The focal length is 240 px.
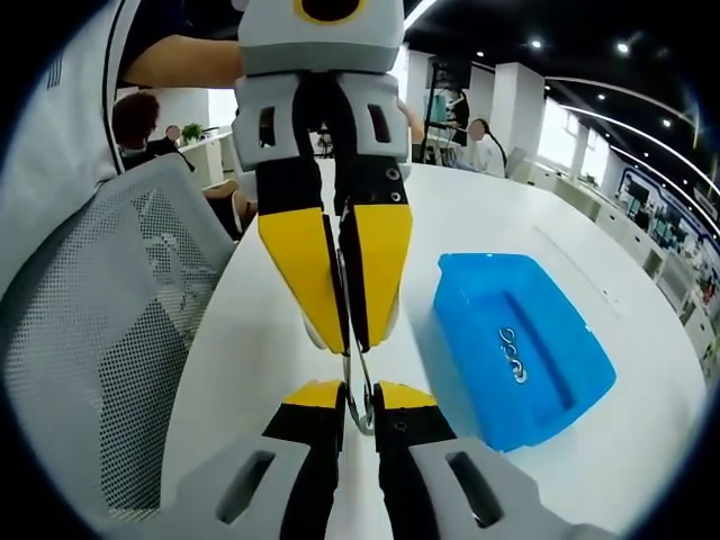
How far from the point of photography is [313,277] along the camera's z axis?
7.1cm

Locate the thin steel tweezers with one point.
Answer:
(366,425)

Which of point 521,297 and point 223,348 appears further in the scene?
point 521,297

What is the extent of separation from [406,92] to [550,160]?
3116mm

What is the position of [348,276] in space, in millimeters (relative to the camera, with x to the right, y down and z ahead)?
(-5, 0, 82)

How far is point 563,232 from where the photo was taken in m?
0.44

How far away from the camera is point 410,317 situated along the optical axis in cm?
21.3

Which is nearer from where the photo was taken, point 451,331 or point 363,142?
point 363,142

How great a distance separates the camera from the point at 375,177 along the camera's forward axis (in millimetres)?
80

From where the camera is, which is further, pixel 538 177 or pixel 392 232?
pixel 538 177

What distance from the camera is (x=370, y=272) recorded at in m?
0.07

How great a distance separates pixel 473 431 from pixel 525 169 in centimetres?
401.1

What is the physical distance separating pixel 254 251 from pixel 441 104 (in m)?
1.96

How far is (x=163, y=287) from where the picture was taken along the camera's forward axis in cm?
18.5

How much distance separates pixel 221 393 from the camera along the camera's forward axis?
13.7 cm

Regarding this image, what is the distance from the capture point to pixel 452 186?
22.92 inches

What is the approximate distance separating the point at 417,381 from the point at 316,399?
0.335 ft

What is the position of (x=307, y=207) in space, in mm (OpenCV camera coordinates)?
(-17, -21, 72)
